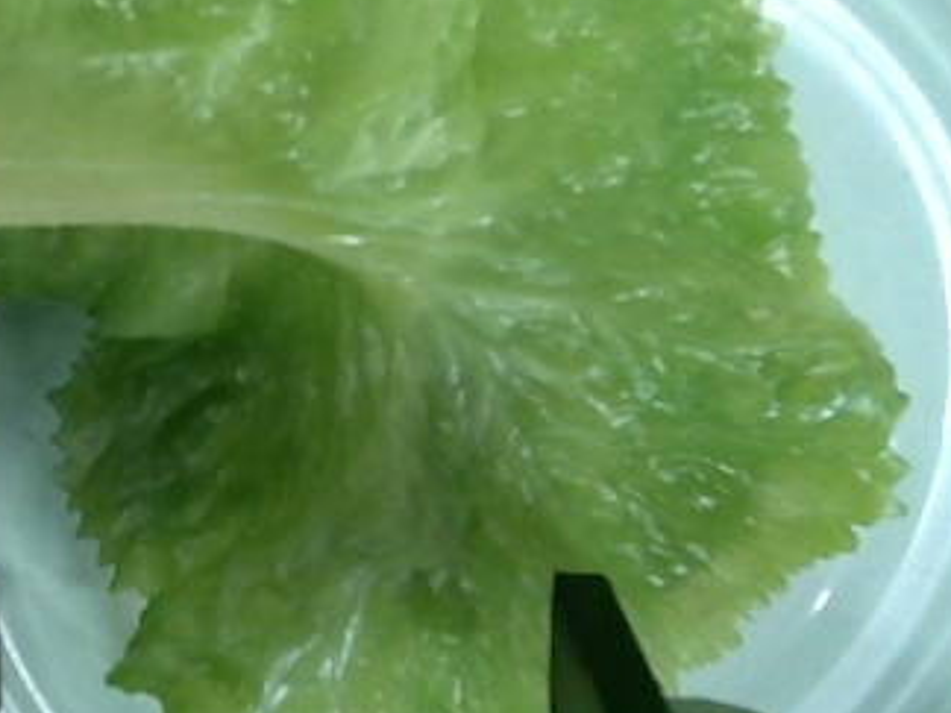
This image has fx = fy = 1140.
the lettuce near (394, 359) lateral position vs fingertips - 1.6cm to the right
